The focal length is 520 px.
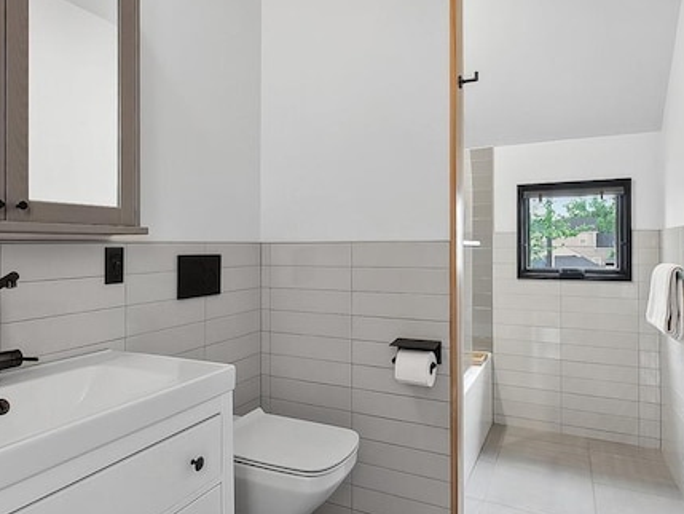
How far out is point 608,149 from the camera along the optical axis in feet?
11.1

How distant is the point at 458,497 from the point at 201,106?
180 centimetres

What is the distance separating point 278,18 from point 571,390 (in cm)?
283

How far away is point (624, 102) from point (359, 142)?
185cm

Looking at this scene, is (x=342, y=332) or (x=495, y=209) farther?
(x=495, y=209)

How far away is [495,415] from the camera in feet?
12.0

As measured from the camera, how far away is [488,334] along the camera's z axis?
3.66 m

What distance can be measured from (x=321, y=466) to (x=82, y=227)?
1.01 m

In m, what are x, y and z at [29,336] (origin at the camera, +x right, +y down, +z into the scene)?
(-0.84, 0.21, 1.35)

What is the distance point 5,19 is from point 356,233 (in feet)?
4.62

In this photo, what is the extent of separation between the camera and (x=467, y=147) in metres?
3.71

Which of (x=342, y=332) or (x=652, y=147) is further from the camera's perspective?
(x=652, y=147)

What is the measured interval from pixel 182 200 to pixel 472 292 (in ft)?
7.30

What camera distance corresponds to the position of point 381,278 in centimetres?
214

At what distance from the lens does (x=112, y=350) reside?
1.60 meters

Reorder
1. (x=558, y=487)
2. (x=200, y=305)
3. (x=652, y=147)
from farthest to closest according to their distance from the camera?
(x=652, y=147), (x=558, y=487), (x=200, y=305)

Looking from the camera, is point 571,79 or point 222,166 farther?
point 571,79

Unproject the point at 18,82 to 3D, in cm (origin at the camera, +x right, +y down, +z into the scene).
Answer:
(-81, -43, 123)

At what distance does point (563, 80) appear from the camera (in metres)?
3.08

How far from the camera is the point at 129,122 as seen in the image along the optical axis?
5.14ft

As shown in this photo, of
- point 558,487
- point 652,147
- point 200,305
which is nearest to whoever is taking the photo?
point 200,305

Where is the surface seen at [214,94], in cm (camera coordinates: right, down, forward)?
(-51, -65, 204)

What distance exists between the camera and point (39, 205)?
1282 mm
